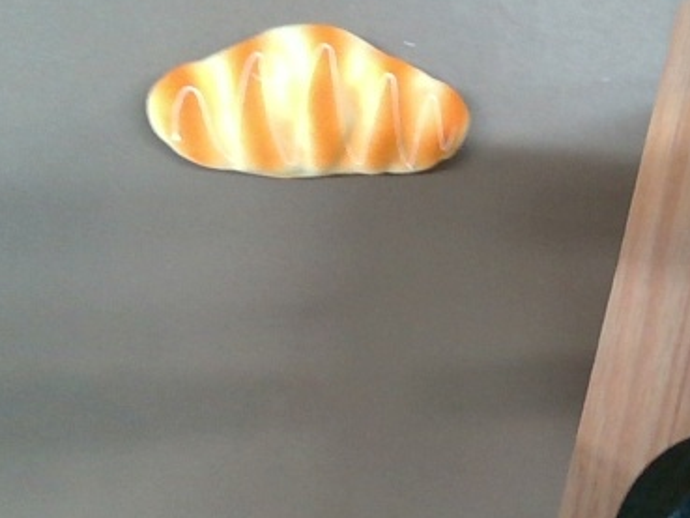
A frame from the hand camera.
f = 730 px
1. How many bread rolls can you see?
There is one bread roll.
2. How far does the camera sit from the point near (681, 511)? (in millimetres) Leave out the unit.
105
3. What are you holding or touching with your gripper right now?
I don't appear to be holding or touching anything in this view.
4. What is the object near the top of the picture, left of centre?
It is a toy-like bread roll with orange-brown and pale yellow stripes.
